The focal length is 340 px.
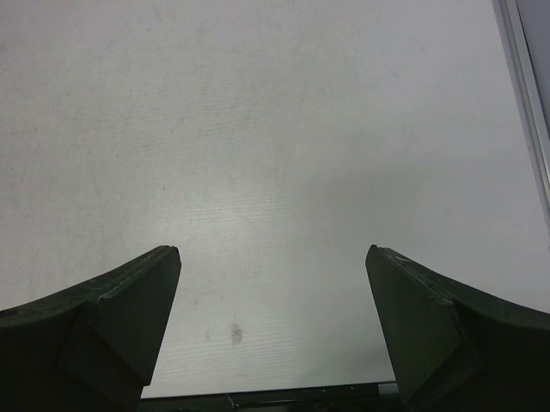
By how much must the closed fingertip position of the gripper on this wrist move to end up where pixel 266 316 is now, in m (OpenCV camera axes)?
(-0.004, 0.097, 0.202)

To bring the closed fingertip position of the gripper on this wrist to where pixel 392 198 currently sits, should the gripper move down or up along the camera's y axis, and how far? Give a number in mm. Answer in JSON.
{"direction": "up", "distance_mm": 26}

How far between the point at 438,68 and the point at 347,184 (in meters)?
0.17

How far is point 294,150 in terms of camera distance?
0.38 meters

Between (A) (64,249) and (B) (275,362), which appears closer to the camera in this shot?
(B) (275,362)

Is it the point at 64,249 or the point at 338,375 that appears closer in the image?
the point at 338,375

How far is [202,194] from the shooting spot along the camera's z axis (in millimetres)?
379

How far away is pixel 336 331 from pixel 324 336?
0.043 ft

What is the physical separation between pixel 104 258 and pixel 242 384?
20.3 cm

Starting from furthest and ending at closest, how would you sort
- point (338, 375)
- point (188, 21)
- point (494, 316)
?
point (188, 21)
point (338, 375)
point (494, 316)

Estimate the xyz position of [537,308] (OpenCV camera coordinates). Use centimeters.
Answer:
(26.1, 10.2, 33.0)

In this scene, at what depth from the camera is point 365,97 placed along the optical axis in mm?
382

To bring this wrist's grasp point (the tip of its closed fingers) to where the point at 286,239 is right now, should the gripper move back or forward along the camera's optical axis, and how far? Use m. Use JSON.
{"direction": "forward", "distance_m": 0.213}

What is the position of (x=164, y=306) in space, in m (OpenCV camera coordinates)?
(-0.043, 0.041, 0.134)

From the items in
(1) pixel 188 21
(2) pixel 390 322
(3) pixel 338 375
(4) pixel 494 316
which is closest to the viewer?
(4) pixel 494 316

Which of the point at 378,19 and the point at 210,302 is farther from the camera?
the point at 378,19

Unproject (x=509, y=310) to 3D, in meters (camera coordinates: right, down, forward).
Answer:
(0.054, 0.024, 0.076)

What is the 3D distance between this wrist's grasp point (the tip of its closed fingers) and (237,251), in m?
0.22

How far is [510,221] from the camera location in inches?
13.62

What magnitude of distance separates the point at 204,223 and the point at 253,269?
0.07 meters

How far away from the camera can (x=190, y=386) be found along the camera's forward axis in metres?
0.35

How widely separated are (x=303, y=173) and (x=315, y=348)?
0.18m

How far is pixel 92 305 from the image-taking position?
8.2 centimetres

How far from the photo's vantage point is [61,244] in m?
0.38

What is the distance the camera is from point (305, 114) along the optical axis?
0.38m

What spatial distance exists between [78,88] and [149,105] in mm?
97

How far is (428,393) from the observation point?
0.09m
